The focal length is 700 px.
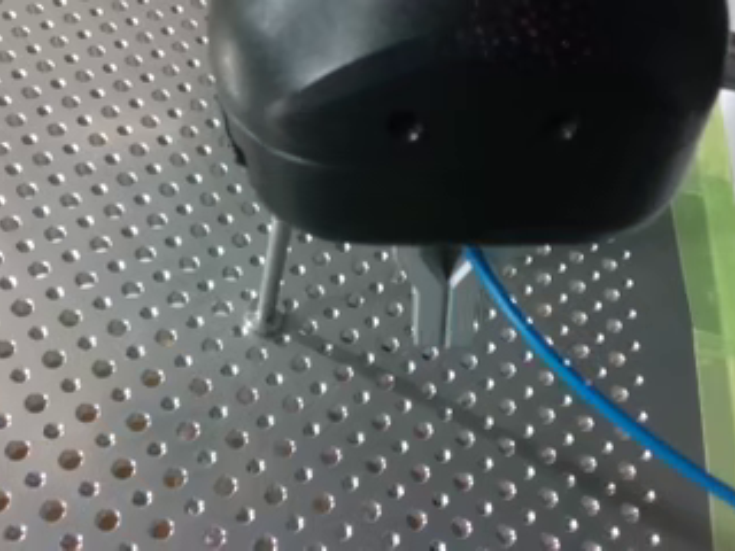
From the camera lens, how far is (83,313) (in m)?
0.309

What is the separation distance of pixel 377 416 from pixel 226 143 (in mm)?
168

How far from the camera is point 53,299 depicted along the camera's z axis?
31.2 centimetres

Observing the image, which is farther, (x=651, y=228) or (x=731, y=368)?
(x=651, y=228)

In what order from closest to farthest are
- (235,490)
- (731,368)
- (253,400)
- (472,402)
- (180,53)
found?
(235,490) < (253,400) < (472,402) < (731,368) < (180,53)

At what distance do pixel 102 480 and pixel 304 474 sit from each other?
0.079 m

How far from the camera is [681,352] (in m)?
0.368

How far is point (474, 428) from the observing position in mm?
319

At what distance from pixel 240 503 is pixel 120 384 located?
0.071m

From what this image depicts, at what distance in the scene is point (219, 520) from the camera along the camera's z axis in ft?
0.904

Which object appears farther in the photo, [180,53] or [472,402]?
[180,53]

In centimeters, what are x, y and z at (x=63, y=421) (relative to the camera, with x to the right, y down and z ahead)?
(-12.2, 5.9, 28.3)

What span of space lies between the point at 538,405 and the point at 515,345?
1.27 inches

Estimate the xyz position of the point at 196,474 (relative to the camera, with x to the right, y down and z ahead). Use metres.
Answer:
(-0.069, 0.080, 0.283)

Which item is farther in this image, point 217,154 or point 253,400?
point 217,154

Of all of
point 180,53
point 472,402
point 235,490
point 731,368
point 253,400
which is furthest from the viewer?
point 180,53

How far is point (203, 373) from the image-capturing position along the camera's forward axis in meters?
0.306

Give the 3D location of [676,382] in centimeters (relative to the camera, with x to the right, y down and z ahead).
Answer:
(16.1, 5.6, 35.7)

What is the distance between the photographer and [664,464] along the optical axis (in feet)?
1.082

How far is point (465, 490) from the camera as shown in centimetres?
30.4

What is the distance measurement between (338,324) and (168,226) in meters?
0.095

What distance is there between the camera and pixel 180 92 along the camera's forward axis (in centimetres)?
38.8

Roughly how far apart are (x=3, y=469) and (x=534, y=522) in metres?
0.217
